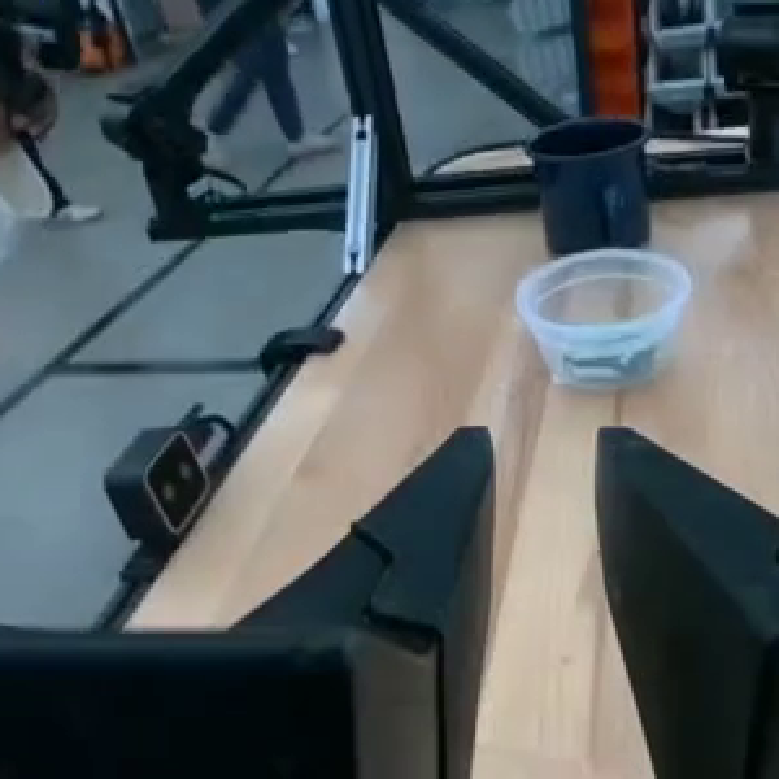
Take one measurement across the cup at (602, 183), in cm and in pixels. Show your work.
Actual size ≈ 7.9 cm
Opposite edges: (540, 190), (643, 179)
Size in pixels = √((643 − 540)² + (190 − 179)²) = 104 px
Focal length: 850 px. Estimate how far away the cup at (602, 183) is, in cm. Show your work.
Distance = focal length × actual size ÷ size in pixels = 850 × 7.9 ÷ 104 = 64.6 cm
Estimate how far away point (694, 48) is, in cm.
228.7
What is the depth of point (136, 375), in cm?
248.1
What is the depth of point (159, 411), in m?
2.247
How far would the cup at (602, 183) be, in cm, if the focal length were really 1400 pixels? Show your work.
Distance = focal length × actual size ÷ size in pixels = 1400 × 7.9 ÷ 104 = 106.3 cm
